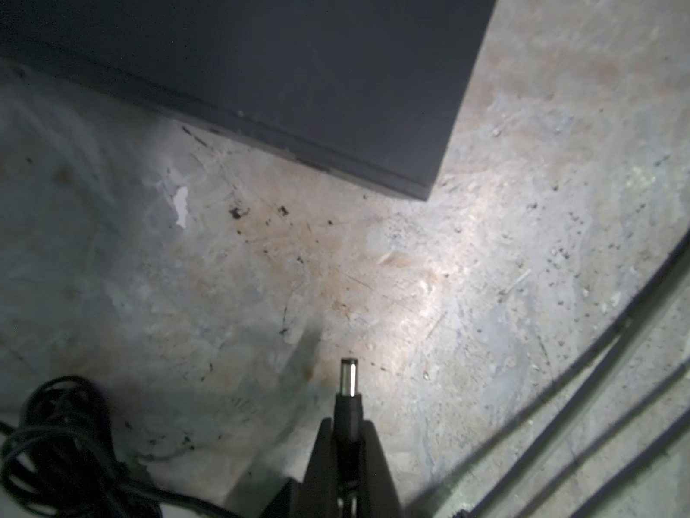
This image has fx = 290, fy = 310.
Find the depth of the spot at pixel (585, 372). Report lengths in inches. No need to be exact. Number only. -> 5
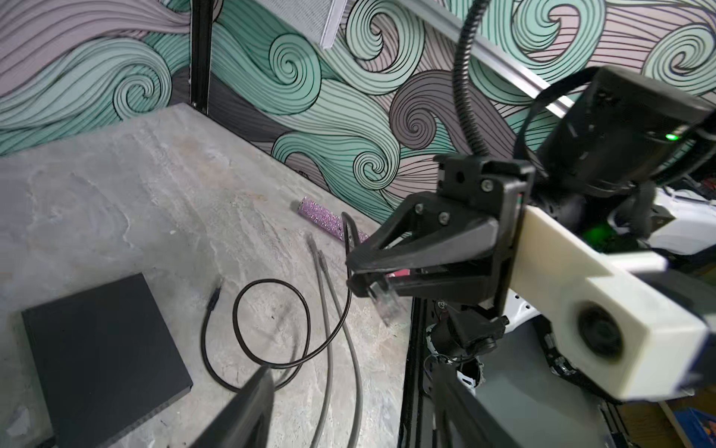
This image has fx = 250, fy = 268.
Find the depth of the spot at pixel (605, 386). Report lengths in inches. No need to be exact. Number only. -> 4
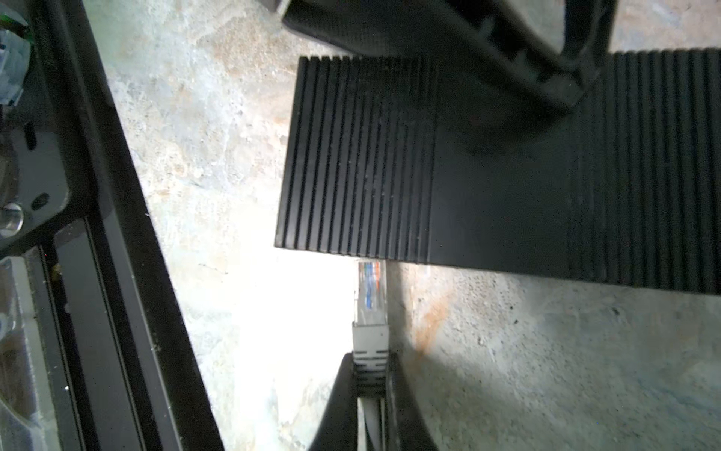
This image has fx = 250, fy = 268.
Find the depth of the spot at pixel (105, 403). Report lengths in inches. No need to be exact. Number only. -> 5
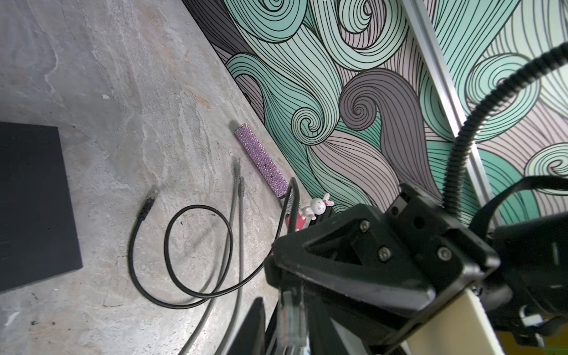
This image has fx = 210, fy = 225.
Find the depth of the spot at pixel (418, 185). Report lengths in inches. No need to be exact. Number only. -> 24
